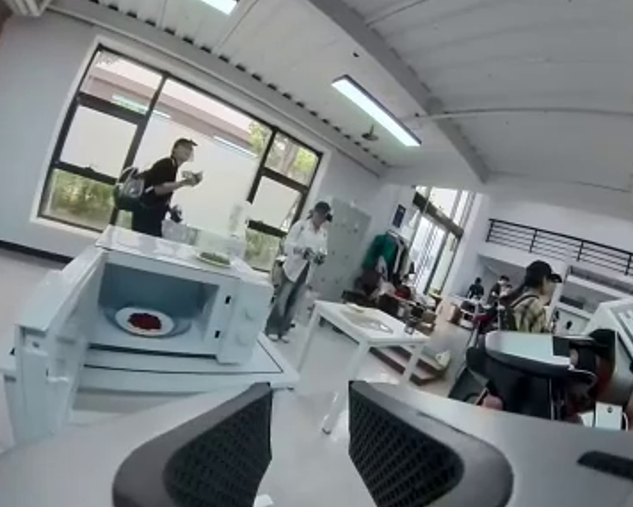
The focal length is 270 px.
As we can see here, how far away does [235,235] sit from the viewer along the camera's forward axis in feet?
10.931

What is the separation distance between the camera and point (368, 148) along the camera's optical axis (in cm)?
442.8

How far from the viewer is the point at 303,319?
385.2 centimetres

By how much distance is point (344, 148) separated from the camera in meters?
4.273

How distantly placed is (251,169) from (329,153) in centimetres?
130.9

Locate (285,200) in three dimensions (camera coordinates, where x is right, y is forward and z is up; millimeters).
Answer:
(-515, 4397, 888)

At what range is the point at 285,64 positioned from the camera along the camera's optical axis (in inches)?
107.02

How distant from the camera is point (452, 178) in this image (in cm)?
381.3

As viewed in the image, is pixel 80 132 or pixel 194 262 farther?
pixel 80 132

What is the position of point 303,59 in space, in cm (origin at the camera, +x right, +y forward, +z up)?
(-13.0, 252.3, 208.1)

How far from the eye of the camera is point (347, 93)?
2.261 m

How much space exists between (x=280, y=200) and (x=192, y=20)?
278.7cm

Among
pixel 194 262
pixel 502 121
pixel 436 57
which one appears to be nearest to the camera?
pixel 194 262

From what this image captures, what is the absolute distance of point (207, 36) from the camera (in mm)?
2442

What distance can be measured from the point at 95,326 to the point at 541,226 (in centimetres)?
827.4

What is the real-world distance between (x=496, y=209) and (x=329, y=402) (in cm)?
707.3

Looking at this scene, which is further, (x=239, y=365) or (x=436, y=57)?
(x=436, y=57)

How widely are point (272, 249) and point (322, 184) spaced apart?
1382 mm

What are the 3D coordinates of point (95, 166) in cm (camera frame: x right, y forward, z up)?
(-274.6, 268.9, 109.8)

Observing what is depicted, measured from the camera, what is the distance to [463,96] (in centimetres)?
220.8

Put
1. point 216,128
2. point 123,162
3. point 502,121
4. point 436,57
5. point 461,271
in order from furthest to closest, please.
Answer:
point 461,271, point 216,128, point 123,162, point 502,121, point 436,57

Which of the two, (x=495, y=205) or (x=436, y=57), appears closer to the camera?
(x=436, y=57)

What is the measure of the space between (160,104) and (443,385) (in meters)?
5.200
